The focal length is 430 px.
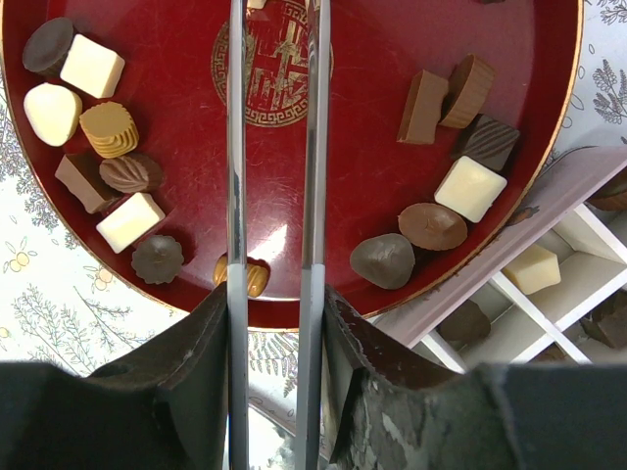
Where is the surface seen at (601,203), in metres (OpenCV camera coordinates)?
(0.142, -0.016, 0.222)

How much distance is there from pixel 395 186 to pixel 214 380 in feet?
0.591

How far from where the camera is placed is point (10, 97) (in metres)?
0.226

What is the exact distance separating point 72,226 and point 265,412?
0.168 meters

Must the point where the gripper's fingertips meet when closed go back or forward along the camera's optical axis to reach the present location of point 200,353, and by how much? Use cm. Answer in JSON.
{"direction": "back", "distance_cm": 6.7}

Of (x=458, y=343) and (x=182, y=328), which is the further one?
(x=458, y=343)

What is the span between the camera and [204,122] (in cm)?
24.6

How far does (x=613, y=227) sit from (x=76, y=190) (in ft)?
0.968

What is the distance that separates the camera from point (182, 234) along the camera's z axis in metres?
0.257

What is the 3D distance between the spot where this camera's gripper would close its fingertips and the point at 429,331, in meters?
0.091

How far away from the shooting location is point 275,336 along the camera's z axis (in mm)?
270

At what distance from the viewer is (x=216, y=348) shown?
93 mm

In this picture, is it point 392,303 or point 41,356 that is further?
point 41,356

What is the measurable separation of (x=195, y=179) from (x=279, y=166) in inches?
2.04

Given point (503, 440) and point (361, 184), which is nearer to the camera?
point (503, 440)

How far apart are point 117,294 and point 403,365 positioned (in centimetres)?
24.3

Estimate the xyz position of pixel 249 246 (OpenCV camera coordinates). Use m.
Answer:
(-0.039, 0.007, 0.256)

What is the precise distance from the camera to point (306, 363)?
0.115m

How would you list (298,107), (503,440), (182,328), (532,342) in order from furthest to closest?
1. (298,107)
2. (532,342)
3. (182,328)
4. (503,440)

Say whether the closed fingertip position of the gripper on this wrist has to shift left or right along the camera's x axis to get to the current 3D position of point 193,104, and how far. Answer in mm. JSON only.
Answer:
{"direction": "left", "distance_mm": 57}

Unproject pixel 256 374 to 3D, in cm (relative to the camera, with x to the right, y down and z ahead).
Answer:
(-3.8, 9.2, 27.5)

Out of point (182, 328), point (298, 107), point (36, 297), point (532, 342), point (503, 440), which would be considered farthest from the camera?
point (36, 297)

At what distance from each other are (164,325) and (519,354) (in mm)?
207

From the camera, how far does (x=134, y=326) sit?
27.4cm

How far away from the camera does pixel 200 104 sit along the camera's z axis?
24.4 cm

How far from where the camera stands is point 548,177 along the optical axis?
0.234 meters

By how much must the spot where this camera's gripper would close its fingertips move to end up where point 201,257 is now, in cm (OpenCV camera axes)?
(-5.7, -0.6, 11.0)
